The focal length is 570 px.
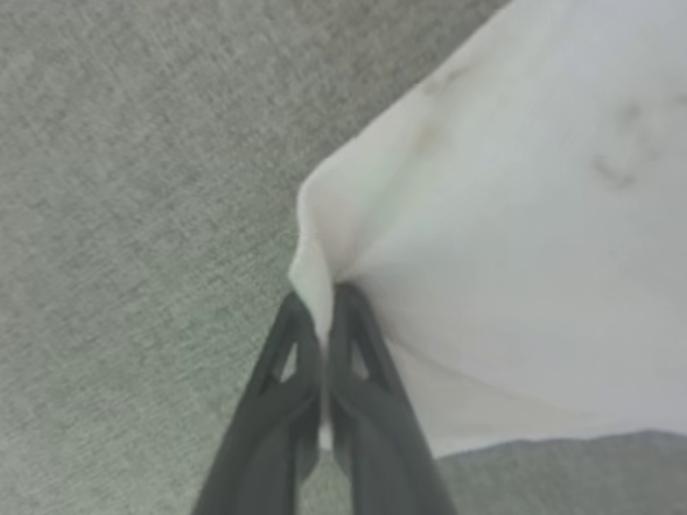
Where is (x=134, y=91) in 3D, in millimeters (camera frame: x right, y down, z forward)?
(-37, -30, 102)

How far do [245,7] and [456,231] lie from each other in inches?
1.94

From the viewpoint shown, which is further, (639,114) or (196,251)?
(196,251)

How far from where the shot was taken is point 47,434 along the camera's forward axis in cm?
13.2

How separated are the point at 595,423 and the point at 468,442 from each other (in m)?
0.021

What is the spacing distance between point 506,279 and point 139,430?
8.4 cm

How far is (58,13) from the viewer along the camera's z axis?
0.340ft

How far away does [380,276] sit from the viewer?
3.67 inches

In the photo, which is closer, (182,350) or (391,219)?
(391,219)

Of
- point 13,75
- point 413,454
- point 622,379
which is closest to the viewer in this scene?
point 413,454

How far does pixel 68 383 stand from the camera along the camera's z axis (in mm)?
125

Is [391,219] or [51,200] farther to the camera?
[51,200]

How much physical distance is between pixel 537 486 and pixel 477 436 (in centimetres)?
1.4

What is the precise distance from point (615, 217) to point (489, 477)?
0.165 feet

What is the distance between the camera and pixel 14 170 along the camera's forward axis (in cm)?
11.5

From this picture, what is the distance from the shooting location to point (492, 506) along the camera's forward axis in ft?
0.334

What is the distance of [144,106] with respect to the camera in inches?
4.02

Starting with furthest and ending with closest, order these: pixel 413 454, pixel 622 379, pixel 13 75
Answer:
pixel 13 75 > pixel 622 379 > pixel 413 454

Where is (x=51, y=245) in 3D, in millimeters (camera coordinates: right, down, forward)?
(-59, -3, 116)

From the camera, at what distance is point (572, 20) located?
0.077m

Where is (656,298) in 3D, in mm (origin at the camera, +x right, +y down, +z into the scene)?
(46, 6, 83)

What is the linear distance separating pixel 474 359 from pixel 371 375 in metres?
0.020

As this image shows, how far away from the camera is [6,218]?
0.389ft
